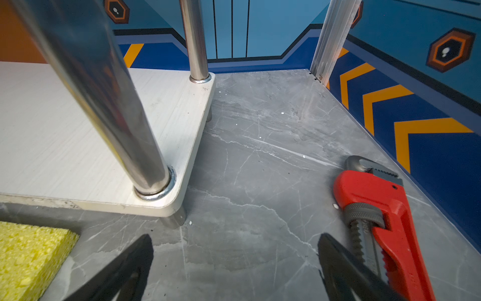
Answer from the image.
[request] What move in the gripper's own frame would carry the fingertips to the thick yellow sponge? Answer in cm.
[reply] 17.3 cm left, 5.1 cm down and 2.9 cm forward to get there.
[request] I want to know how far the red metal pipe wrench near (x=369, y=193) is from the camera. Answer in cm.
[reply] Close to 17.6 cm.
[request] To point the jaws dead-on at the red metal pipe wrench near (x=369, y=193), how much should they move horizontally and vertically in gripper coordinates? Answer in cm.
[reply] To line the gripper up with the red metal pipe wrench near (x=369, y=193) in its own frame, it should move 13.9 cm right and 3.1 cm down.
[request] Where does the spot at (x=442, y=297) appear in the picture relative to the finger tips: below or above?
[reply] In the picture, the spot at (x=442, y=297) is below the finger tips.
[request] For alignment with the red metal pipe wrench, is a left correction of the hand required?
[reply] No
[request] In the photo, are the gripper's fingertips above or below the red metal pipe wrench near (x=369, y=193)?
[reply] The gripper's fingertips appear below the red metal pipe wrench near (x=369, y=193) in the photo.
